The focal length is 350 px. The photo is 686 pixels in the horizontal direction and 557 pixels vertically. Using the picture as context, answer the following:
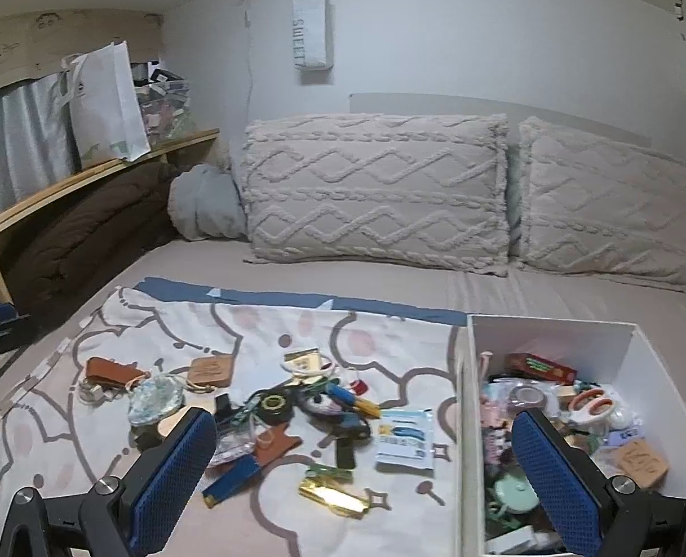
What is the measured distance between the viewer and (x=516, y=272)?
767 mm

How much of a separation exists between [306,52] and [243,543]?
4.139ft

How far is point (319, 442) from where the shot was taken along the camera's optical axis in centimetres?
38.7

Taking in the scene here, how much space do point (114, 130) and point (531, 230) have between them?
1163mm

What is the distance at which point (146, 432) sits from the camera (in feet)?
1.30

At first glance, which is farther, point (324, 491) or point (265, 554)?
point (324, 491)

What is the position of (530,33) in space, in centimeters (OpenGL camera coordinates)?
(62.0, 87.7, -85.4)

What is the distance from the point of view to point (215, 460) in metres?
0.35

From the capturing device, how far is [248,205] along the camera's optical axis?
2.898ft

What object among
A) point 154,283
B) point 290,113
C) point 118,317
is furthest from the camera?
point 290,113

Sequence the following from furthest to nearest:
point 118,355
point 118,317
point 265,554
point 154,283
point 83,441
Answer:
point 154,283
point 118,317
point 118,355
point 83,441
point 265,554

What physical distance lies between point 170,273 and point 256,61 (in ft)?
2.90

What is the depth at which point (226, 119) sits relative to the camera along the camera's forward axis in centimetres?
127.6

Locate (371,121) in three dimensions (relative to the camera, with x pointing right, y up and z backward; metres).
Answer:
(0.065, 0.396, -0.808)

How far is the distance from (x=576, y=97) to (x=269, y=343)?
1.26 metres

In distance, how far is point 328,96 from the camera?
3.780ft

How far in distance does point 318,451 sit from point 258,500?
9.4 centimetres

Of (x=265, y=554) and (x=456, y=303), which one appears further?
(x=456, y=303)

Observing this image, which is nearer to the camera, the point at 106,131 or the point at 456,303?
the point at 456,303

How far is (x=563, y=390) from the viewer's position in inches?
14.17

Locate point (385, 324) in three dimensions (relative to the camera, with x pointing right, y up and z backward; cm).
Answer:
(6.6, -7.2, -54.2)

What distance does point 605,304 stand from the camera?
0.61 m

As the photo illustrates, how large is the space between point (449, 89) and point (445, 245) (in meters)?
0.64
